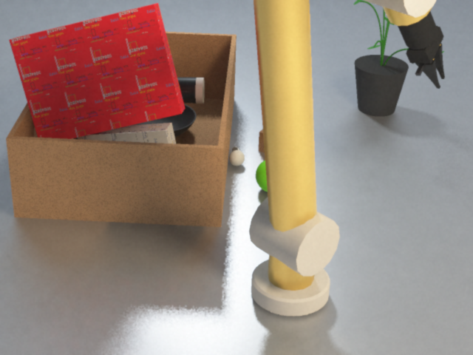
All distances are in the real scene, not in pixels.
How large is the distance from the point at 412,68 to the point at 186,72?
2.168 feet

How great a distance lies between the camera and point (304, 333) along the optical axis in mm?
1440

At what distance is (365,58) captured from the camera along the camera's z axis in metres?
2.188

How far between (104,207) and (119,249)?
4.21 inches

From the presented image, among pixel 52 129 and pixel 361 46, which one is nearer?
pixel 52 129

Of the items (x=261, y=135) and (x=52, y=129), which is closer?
(x=52, y=129)

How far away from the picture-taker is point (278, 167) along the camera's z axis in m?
1.356

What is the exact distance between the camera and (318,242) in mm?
1434

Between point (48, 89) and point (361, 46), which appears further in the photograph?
point (361, 46)

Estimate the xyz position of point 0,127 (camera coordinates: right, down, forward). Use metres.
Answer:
(-0.545, -0.115, 2.056)

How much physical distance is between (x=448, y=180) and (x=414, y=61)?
443mm

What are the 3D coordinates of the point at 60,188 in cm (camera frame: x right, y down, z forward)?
(-33.3, 2.0, 168.4)

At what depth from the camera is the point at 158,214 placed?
1704mm

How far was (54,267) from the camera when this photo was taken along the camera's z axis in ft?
5.182

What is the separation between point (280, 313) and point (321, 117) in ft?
2.589

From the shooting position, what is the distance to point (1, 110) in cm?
213.5

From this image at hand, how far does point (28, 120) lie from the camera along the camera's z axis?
1.752 m

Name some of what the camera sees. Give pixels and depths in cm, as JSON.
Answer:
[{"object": "bulb", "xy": [236, 157], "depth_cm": 190.8}]
